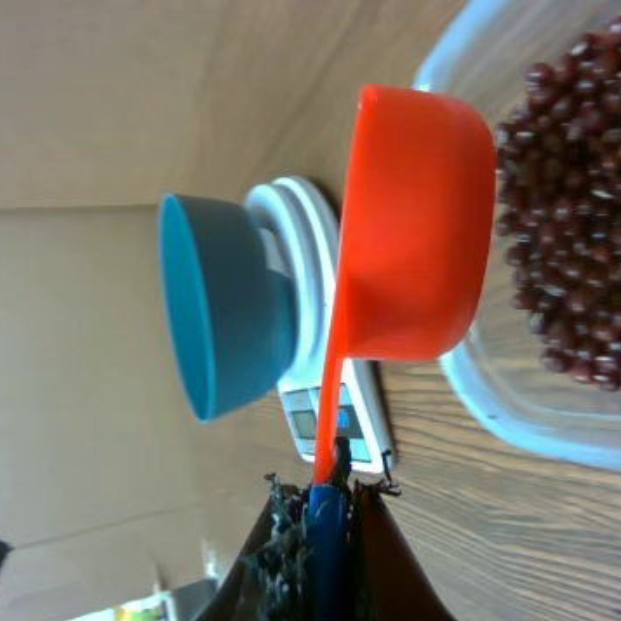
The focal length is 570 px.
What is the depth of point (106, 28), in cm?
56.4
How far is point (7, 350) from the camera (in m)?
1.014
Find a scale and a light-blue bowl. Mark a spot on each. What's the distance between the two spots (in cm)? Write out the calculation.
Scale: at (286, 202), depth ≈ 38.6 cm
Light-blue bowl: at (228, 296), depth ≈ 34.4 cm
Gap across the image ≈ 7.2 cm
Depth gap = 38.6 − 34.4 = 4.2 cm
Total distance = √(gap across the image² + depth gap²) = √(7.2² + 4.2²) = 8.3 cm
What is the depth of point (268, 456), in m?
0.636
